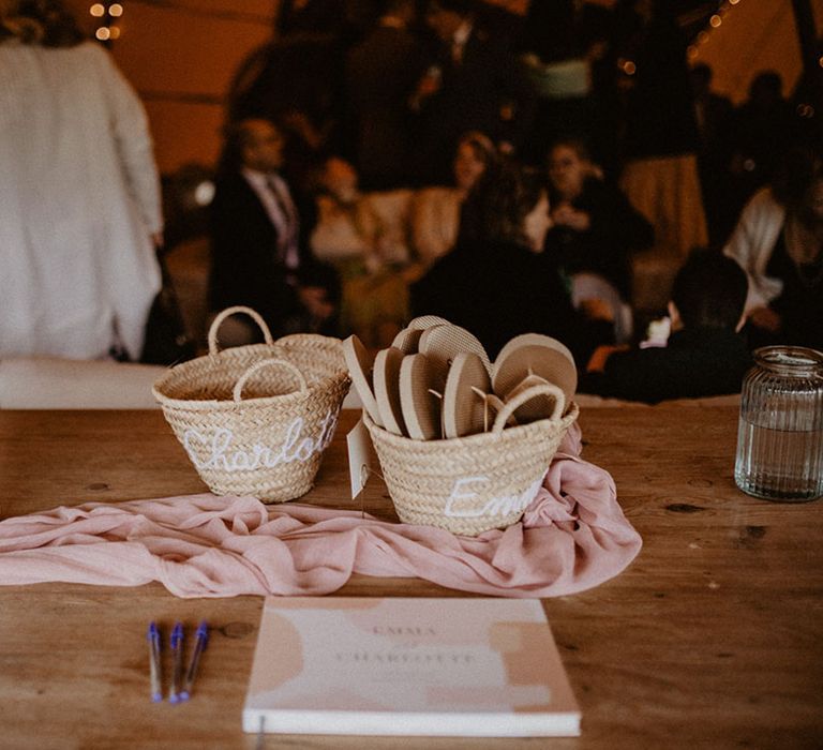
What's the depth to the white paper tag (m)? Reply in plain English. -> Estimated at 1.56 m.
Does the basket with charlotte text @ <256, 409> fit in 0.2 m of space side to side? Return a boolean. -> false
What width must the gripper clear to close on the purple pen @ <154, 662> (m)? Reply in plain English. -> roughly 0.01 m
